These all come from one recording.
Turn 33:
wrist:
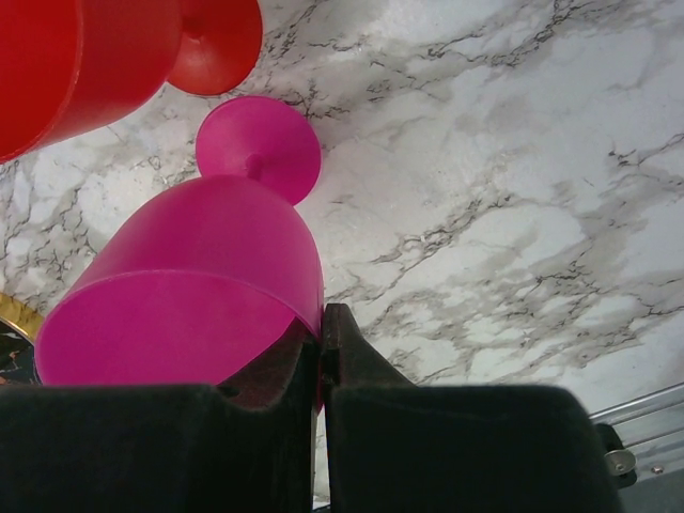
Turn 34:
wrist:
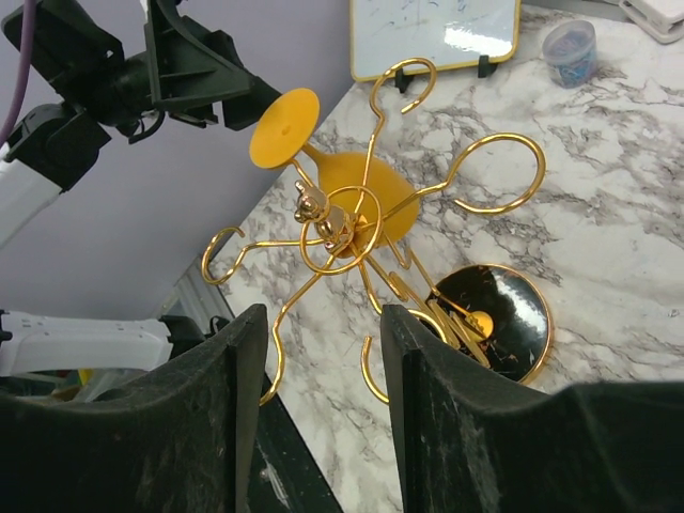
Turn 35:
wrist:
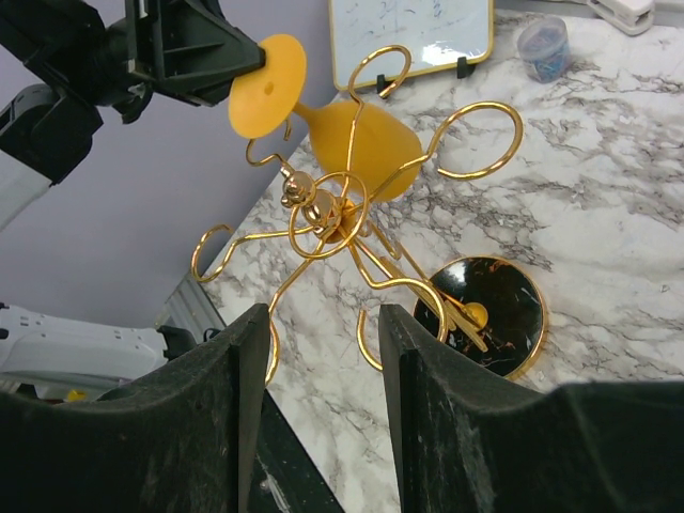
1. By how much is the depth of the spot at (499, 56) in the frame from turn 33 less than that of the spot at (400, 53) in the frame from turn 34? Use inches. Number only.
18.1
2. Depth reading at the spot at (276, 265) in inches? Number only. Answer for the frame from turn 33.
4.8
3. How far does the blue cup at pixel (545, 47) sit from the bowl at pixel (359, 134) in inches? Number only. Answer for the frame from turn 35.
13.7
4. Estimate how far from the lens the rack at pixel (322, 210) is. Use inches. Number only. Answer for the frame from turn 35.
10.6
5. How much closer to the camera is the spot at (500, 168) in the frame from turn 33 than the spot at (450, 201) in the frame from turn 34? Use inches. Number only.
12.8
